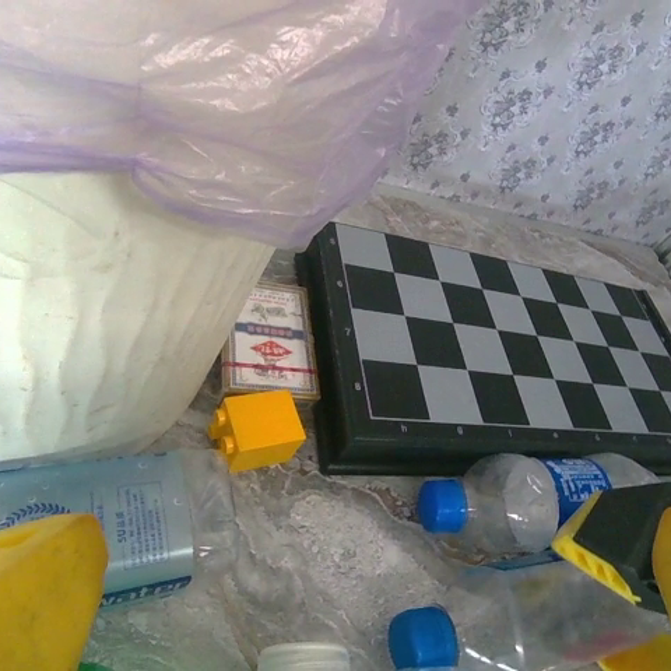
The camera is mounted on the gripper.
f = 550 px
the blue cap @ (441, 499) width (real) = 3 centimetres
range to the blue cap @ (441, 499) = 31 centimetres
